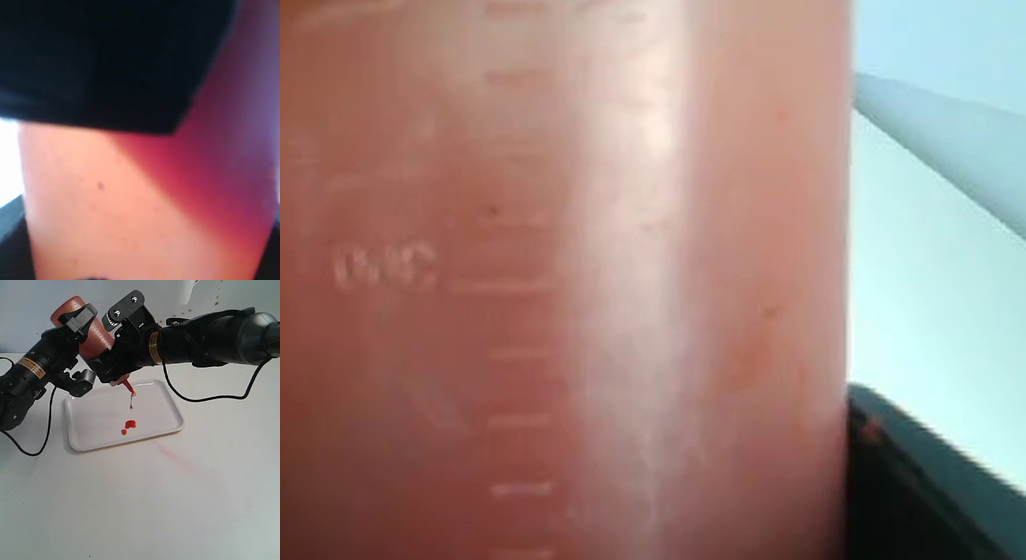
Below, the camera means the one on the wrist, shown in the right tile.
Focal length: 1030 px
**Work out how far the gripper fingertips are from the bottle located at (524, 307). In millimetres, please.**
46 mm

